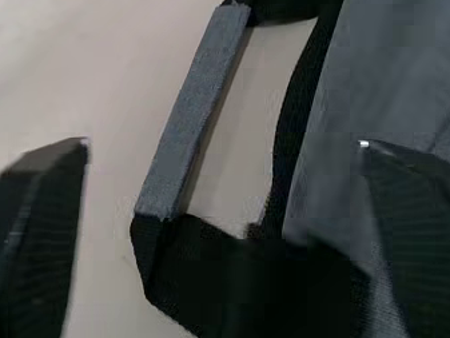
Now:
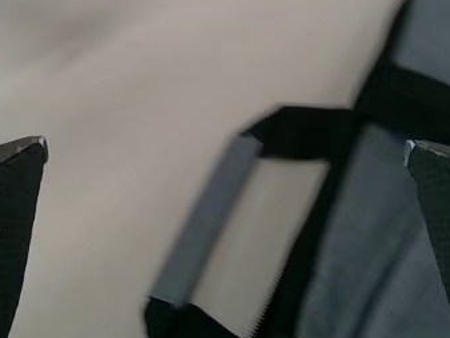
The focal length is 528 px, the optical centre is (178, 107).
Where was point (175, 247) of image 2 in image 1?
[159, 149]
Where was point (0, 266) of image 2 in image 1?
on the gripper
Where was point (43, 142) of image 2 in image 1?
on the gripper
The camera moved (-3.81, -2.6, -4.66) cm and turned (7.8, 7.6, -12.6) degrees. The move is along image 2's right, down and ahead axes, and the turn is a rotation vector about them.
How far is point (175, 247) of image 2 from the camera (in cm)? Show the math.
In image 1: (159, 149)
Lens distortion: small
Without the rotation = (159, 149) rotated by (-7.8, -7.6, 12.6) degrees = (70, 210)
Parallax in x = 70 - 175 = -105 px
Pixels from centre = 70 - 178 = -108 px
Depth = (focal length · move right - pixels from centre · move ahead) / parallax = (528 · (-3.81) - (-108) · (-4.66)) / (-105) = (-2011.68 - 503.28) / (-105) = -2514.96 / (-105) = 24.0 cm
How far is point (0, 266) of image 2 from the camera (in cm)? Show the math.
In image 1: it moves with the camera, so can't triangulate
Depth by eye ≈ 7.7 cm
